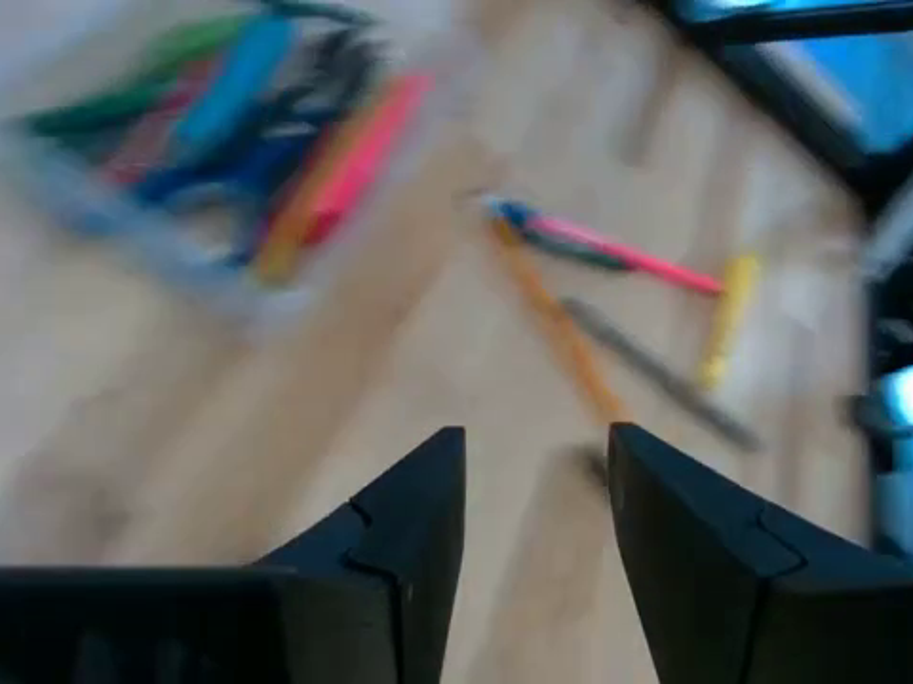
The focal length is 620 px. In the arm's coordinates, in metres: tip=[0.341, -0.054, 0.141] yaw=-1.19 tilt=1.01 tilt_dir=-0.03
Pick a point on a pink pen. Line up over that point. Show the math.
Pink pen: pixel (546, 225)
Where the gripper would land: (297, 585)
Gap right in the picture ≈ 0.105 m
Gap up in the picture ≈ 0.201 m
Picture right, in the arm's axes = (cos(yaw), sin(yaw)) = (cos(-1.19), sin(-1.19)) = (0.372, -0.928)
Picture up, in the arm's axes = (-sin(yaw), cos(yaw)) = (0.928, 0.372)
Move = gap right · picture right + gap up · picture up = 0.105 · (0.372, -0.928) + 0.201 · (0.928, 0.372) = (0.226, -0.023) m
Target = tip + move = (0.341, -0.054) + (0.226, -0.023) = (0.567, -0.077) m
Length of the move = √(0.226² + (-0.023)²) = 0.227 m
Lined up before moving (within 0.02 m)? 0.227 ≥ 0.02, so no
